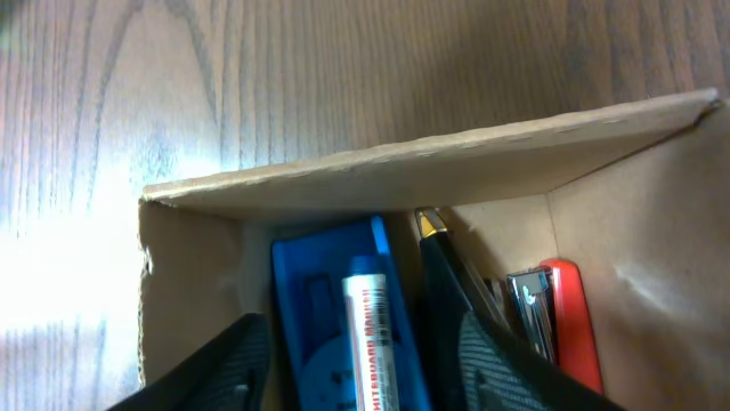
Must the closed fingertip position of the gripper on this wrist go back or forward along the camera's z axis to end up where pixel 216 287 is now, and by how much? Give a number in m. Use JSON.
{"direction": "forward", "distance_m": 0.026}

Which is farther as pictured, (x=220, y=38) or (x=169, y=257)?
(x=220, y=38)

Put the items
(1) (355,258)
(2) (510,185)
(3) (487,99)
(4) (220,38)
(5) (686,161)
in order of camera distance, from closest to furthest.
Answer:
(5) (686,161) → (2) (510,185) → (1) (355,258) → (3) (487,99) → (4) (220,38)

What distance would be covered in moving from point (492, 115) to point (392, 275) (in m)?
0.09

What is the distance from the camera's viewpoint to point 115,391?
189 millimetres

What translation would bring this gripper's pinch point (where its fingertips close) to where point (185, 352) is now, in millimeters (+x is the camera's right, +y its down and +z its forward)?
(-49, 6, 7)

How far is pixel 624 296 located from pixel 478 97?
108 mm

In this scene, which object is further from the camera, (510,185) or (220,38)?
(220,38)

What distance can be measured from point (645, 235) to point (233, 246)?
0.437 ft

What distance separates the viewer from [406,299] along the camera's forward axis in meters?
0.17

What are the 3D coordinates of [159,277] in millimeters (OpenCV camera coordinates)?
(-52, 19, 95)

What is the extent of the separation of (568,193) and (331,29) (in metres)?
0.14

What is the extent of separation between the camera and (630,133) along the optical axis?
84mm

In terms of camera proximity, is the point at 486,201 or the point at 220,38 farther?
the point at 220,38

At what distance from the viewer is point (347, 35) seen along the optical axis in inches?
7.80

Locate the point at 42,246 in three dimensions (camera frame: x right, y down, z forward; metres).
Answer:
(-0.179, 0.024, 0.205)

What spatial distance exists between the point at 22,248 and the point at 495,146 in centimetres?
25.7

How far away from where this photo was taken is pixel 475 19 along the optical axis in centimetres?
19.0

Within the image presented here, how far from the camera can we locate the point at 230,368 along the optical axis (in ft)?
0.24

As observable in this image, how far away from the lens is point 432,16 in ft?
0.63

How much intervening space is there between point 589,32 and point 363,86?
115mm

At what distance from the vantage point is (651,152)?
0.10m

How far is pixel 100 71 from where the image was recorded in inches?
8.49

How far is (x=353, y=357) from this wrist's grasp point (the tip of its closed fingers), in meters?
0.05

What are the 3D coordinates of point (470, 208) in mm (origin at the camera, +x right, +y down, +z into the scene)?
(51, 2, 175)

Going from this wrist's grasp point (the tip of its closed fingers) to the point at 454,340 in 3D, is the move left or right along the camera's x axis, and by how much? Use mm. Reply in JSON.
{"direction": "right", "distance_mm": 37}

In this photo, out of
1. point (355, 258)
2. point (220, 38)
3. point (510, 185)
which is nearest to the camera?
point (510, 185)
